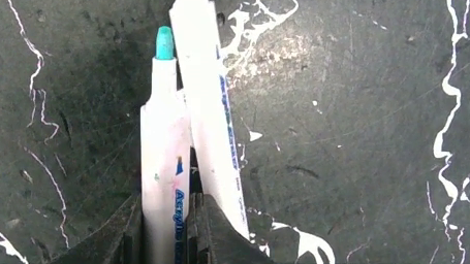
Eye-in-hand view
Question: Does the hand's line of travel pass the pen near x=165, y=136 at a distance of 0.5 inches or less?
A: Yes
B: No
Answer: B: No

